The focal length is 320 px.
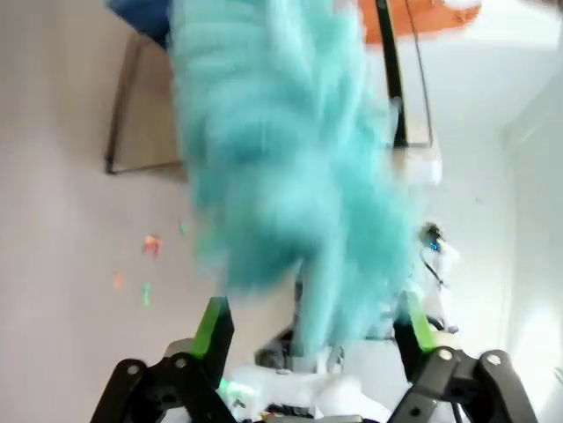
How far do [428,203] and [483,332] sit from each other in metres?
1.871

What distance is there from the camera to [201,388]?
0.088m

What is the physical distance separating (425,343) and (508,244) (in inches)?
173.46

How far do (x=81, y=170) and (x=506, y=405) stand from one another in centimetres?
40.3

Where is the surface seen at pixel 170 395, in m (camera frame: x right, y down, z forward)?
(-0.039, 0.063, 0.095)

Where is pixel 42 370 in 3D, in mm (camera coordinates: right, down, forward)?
(-255, 165, 241)

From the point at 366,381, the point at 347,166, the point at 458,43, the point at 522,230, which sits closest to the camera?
the point at 347,166

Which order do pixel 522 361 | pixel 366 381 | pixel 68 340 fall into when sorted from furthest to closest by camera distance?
pixel 366 381, pixel 522 361, pixel 68 340

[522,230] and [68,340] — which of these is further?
[522,230]

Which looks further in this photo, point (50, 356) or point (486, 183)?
point (486, 183)

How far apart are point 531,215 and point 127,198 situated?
4.042 metres

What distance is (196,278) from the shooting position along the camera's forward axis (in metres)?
0.544

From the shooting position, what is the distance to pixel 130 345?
379 mm

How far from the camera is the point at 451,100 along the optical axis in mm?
3291

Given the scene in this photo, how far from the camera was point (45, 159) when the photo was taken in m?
0.266

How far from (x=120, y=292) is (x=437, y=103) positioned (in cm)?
406.2

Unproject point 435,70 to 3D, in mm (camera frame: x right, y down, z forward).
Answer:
(1645, -1556, 2872)

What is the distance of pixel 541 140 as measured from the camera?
8.865ft

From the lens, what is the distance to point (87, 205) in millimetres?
325

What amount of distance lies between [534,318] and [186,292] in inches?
147.54

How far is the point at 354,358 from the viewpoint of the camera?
386.2 cm

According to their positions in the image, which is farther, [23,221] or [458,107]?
[458,107]

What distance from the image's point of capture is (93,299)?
12.92 inches
